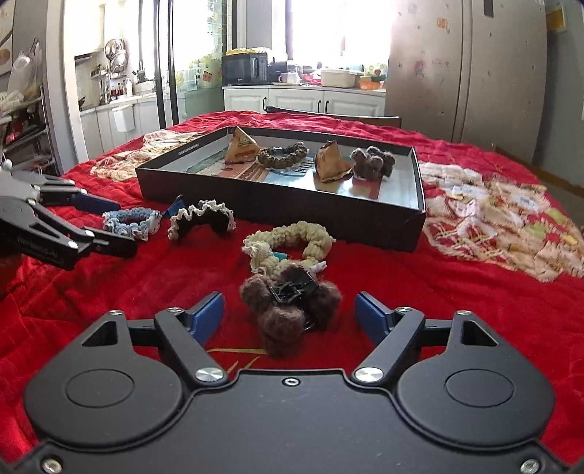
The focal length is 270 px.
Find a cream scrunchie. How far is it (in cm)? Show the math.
Pixel: (258, 245)
Endpoints: (245, 253), (331, 244)
Size in the image = sqrt((331 - 245)^2 + (253 - 244)^2) = 86 px
True size ≈ 6.5 cm
Depth = focal length * true size / size in the image = 270 * 6.5 / 86 = 20.4 cm
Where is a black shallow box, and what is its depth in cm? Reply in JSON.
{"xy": [384, 214], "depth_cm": 21.0}
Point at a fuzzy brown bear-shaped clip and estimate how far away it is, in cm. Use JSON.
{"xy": [296, 303], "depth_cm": 14.3}
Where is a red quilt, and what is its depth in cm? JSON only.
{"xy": [102, 279], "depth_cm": 18.2}
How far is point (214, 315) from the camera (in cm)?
11.4
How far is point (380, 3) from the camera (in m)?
1.541
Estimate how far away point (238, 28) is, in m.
2.025
